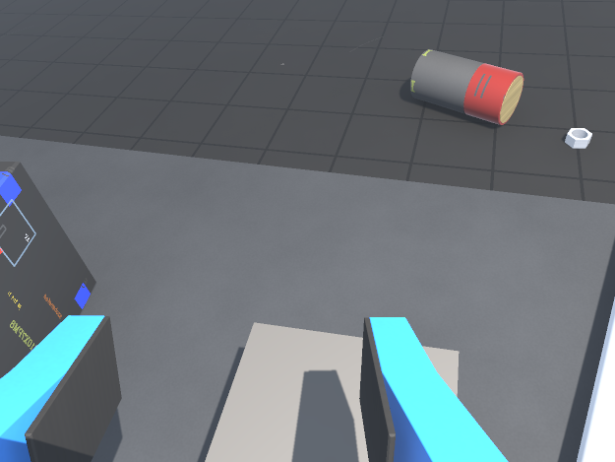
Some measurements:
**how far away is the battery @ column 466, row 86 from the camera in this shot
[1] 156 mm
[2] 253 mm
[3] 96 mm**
2

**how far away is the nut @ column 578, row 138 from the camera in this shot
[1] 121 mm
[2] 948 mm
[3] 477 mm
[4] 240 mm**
4

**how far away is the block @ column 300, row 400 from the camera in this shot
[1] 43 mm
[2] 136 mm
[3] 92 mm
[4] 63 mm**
2

